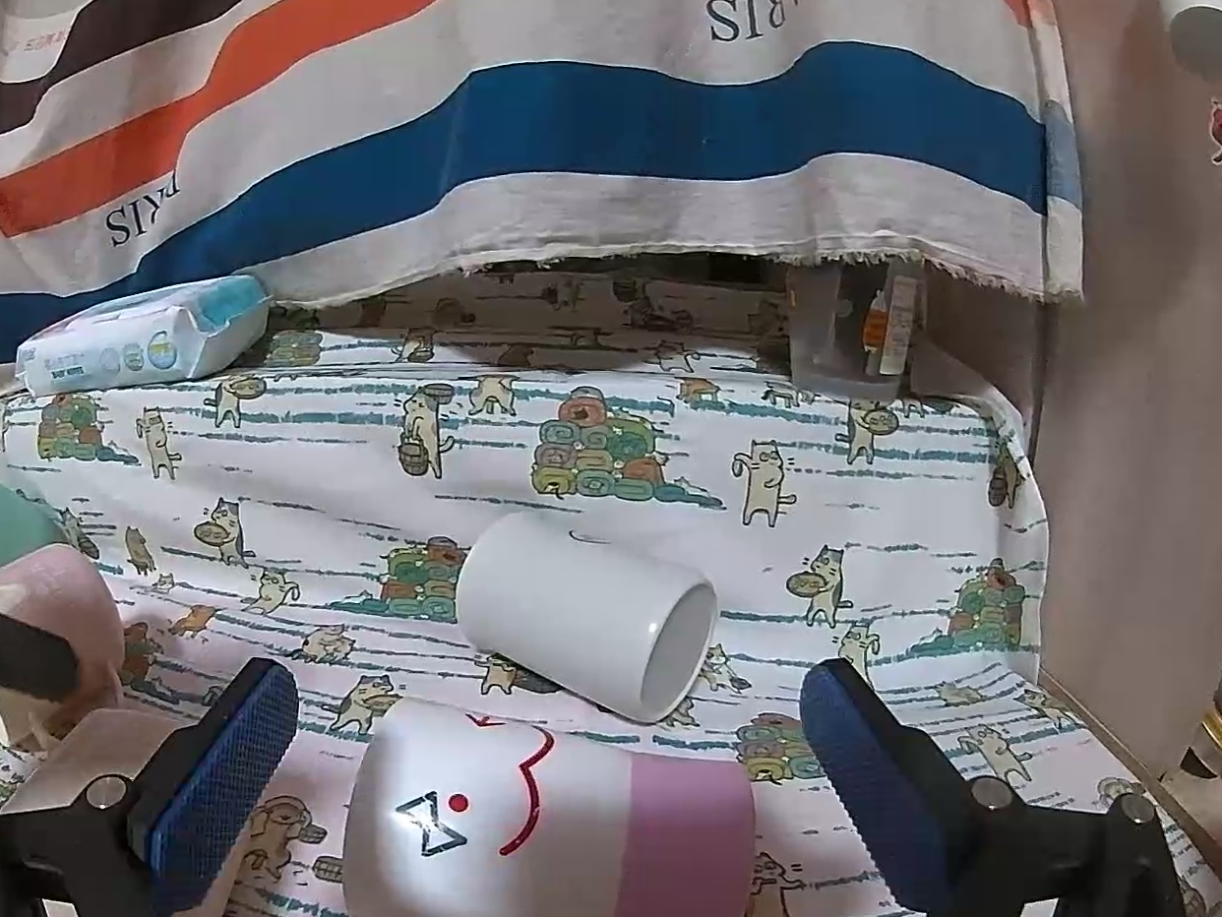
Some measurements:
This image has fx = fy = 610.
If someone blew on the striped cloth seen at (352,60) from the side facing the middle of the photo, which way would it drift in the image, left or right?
left

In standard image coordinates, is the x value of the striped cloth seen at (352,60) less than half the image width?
yes

